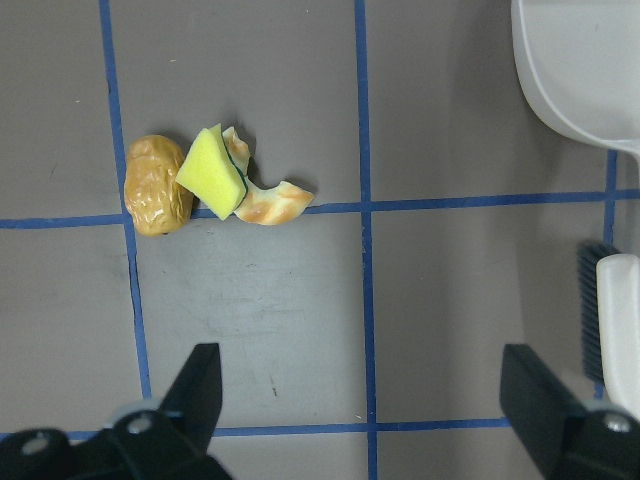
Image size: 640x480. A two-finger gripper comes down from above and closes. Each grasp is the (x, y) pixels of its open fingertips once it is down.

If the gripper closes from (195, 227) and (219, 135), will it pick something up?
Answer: No

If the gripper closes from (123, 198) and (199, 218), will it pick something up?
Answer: Yes

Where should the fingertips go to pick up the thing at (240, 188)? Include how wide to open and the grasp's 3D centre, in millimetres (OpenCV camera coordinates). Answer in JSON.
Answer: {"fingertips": [[194, 135], [220, 227]], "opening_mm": 87, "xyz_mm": [-108, -53, 428]}

